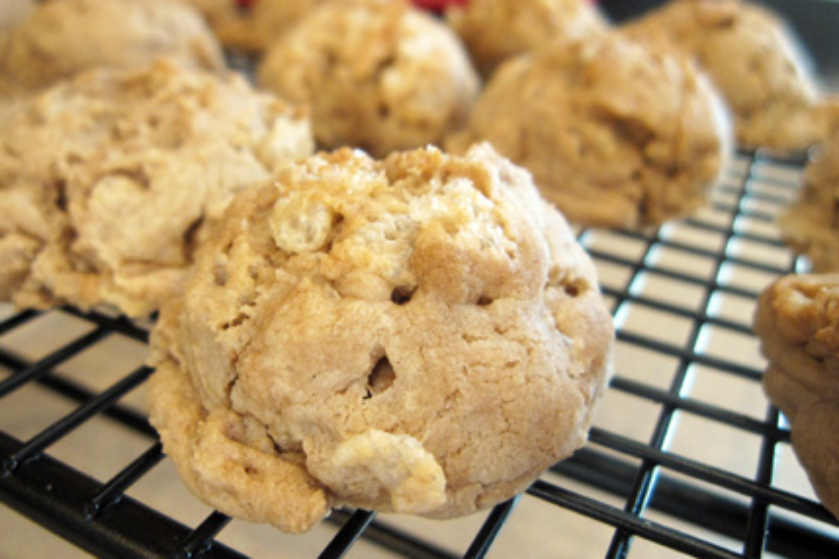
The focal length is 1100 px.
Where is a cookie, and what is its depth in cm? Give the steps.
Location: (380, 341)
Endpoints: (153, 407), (595, 282)
Size in pixels = sqrt((595 - 153)^2 + (407 - 282)^2) = 459 px
Actual size: about 5.5 cm
Depth = focal length * actual size / size in pixels = 1100 * 5.5 / 459 = 13.2 cm
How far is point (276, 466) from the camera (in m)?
0.130
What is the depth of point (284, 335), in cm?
12.9
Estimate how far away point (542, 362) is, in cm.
13.3
